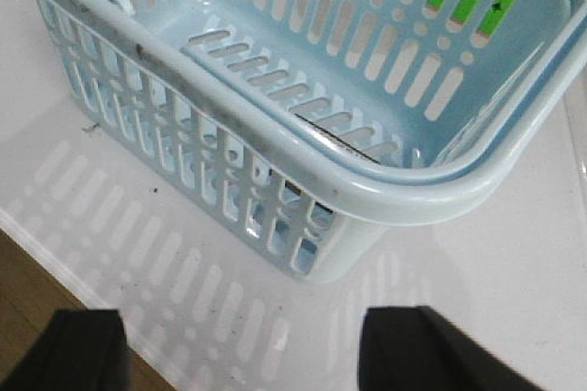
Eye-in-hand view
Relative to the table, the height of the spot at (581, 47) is 7.3 in.
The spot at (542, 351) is 0.0 in above the table.
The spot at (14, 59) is 0.0 in above the table.
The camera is 15.0 in above the table.
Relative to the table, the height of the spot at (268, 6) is 1.5 in.
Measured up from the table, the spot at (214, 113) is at 7.0 in.
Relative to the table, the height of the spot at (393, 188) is 7.4 in.
